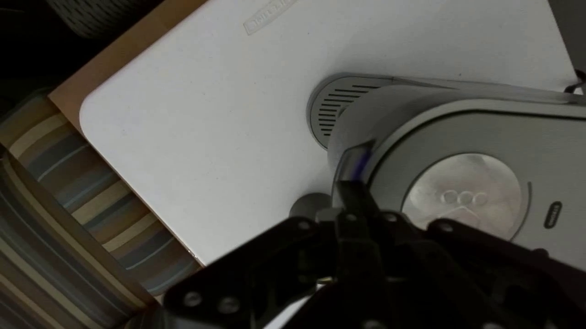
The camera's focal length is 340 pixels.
Query: If you measured straight from the spot at pixel (197, 113) to the lid at (439, 133) with a ruler, what would you get in mm? No need to be exact.
Result: around 352 millimeters
Query: Checking: how far is the spot at pixel (198, 68) from the spot at pixel (474, 69) in mm? No need to be exact.
Result: around 371 millimeters
Query: what is distance between the spot at pixel (187, 220) and the spot at pixel (36, 137)
Use mm. No need to be exact.
Result: around 262 millimeters
Query: What's the straight distance from the spot at pixel (285, 134) over to the spot at pixel (185, 132) in mm? No need to be exact.
Result: around 137 millimeters
Query: Does the gap between the lens and the lid at (439, 133) exceed 400 millimeters? Write 1 for yes and 0 for no.
Result: 0
Query: What's the camera's distance to the spot at pixel (197, 113) in mm? No need to be exact.
Result: around 455 millimeters
Query: I'd like the distance from the camera to the spot at pixel (185, 132). Use mm. No need to be exact.
Result: around 462 millimeters
